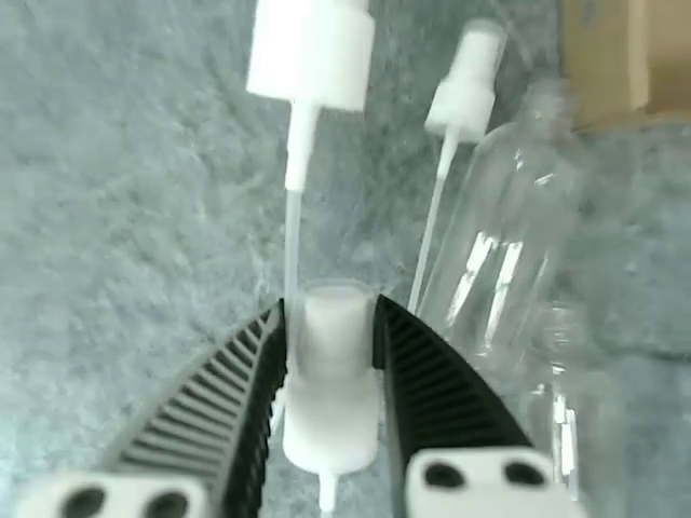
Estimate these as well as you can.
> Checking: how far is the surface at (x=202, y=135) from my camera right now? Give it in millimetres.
approximately 207 mm
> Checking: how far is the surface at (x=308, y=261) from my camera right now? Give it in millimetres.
approximately 208 mm
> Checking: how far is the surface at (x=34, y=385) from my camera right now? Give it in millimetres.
approximately 219 mm
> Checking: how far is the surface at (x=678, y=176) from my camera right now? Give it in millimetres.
approximately 197 mm
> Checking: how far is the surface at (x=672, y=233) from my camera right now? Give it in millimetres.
approximately 199 mm
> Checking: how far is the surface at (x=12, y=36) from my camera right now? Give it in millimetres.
approximately 210 mm
